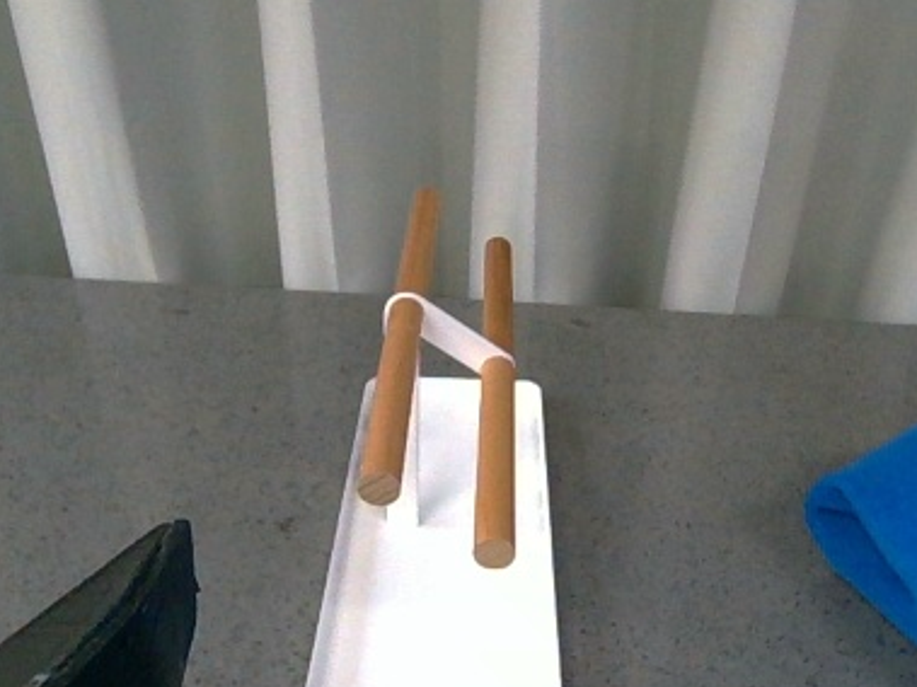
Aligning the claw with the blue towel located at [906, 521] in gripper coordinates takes 161mm to the right and 184mm down.
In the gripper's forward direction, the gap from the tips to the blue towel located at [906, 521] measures 230mm.
